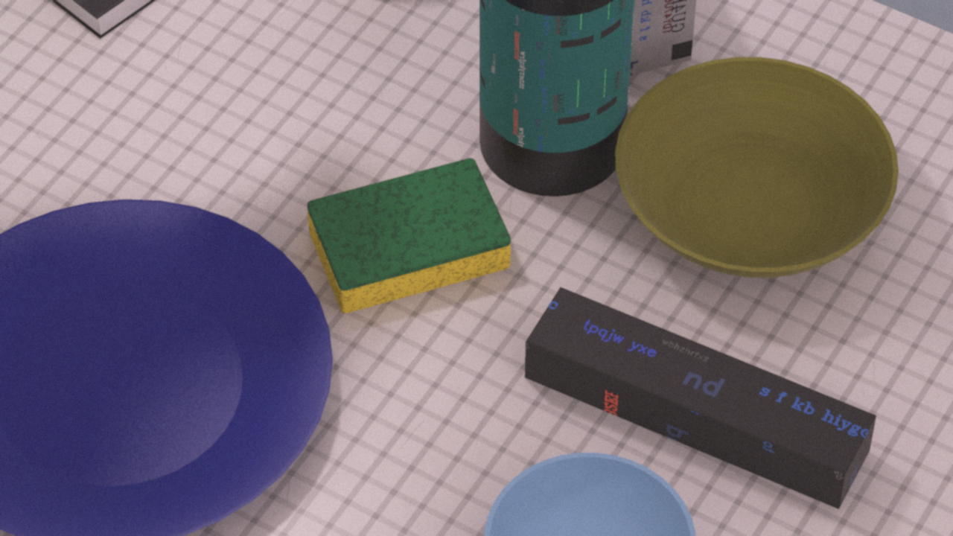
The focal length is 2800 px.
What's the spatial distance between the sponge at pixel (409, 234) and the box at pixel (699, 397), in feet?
0.7 ft
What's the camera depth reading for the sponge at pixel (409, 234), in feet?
5.3 ft
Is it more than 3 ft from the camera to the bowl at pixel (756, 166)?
Yes
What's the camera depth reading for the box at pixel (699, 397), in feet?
5.0 ft
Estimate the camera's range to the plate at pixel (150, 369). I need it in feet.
5.2 ft
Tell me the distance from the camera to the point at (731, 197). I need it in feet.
5.4 ft
